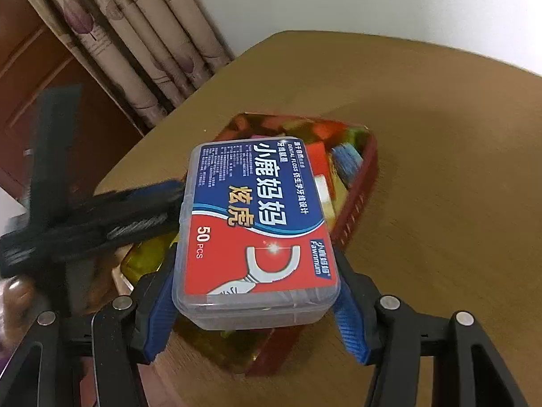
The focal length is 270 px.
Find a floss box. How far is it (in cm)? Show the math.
Pixel: (254, 227)
Edges: (179, 237), (328, 229)
Apparent span = sqrt((328 - 179)^2 + (237 - 229)^2) = 149 px
Real span ≈ 5.7 cm
Depth = focal length * real span / apparent span = 270 * 5.7 / 149 = 10.3 cm
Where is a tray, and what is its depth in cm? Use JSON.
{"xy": [364, 183], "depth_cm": 22.8}
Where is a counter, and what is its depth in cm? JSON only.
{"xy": [479, 188], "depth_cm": 21.1}
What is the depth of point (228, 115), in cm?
46.7
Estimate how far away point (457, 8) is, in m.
0.26
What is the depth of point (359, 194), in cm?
22.4
